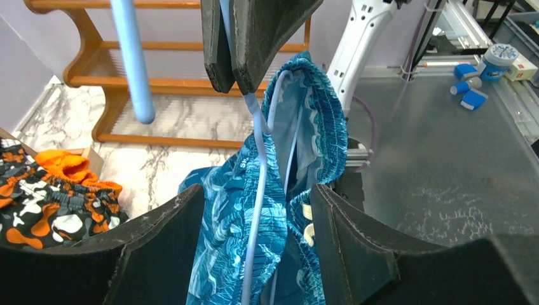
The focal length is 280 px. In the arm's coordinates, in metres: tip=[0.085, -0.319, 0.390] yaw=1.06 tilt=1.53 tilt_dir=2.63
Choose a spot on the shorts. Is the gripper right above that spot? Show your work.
Shorts: at (56, 212)
Spot straight below the gripper: (258, 190)
Offset right in the picture ≈ -0.351 m
Offset up in the picture ≈ 0.120 m (measured parallel to the ground, though from here the point appears below the landing spot)
Picture right, in the arm's axes = (cos(yaw), sin(yaw)) = (cos(1.06), sin(1.06)) = (0.489, 0.872)
Picture up, in the arm's axes = (-sin(yaw), cos(yaw)) = (-0.872, 0.489)
Move = offset right × picture right + offset up × picture up = -0.351 × (0.489, 0.872) + 0.120 × (-0.872, 0.489) = (-0.276, -0.247) m
New position = tip + move = (0.085, -0.319) + (-0.276, -0.247) = (-0.191, -0.566) m
Length of the move = √((-0.276)² + (-0.247)²) = 0.370 m
Lined up (within 0.02 m)? 0.370 ≥ 0.02, so no
